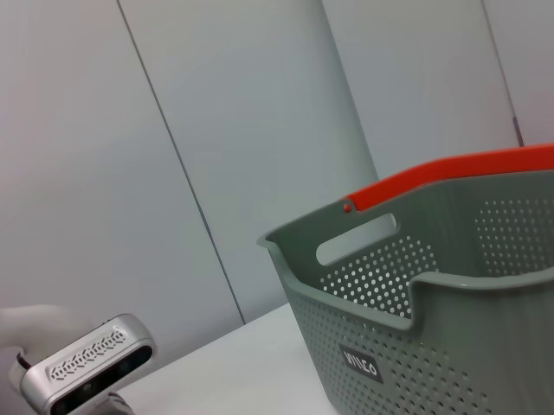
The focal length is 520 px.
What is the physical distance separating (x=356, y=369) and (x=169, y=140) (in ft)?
1.85

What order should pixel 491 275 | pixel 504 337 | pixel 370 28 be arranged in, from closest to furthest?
1. pixel 504 337
2. pixel 491 275
3. pixel 370 28

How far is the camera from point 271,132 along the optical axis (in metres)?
0.93

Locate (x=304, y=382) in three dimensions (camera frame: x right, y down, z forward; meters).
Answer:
(0.027, 0.209, 0.635)

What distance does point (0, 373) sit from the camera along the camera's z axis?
806 millimetres

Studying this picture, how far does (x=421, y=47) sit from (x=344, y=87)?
0.28 m

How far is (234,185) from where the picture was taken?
0.92m

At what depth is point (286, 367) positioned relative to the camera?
68.8 centimetres

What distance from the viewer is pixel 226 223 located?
918 millimetres

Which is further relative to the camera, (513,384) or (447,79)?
(447,79)

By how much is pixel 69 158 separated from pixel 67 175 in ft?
0.09

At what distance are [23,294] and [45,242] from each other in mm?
85

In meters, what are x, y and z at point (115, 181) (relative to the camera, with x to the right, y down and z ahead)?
(-0.268, -0.044, 0.849)

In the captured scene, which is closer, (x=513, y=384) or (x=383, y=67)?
(x=513, y=384)

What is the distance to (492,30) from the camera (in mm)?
569

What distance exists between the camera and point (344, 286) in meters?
0.61

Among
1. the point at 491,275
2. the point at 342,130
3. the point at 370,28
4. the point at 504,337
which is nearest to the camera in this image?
the point at 504,337

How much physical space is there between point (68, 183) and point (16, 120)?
0.388 ft

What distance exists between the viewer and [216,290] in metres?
0.92

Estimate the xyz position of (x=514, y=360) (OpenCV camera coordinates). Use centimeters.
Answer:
(11.6, 7.6, 26.5)

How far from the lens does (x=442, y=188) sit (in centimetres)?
62.1

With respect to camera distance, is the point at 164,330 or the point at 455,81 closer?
the point at 455,81

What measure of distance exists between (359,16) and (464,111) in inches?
9.67
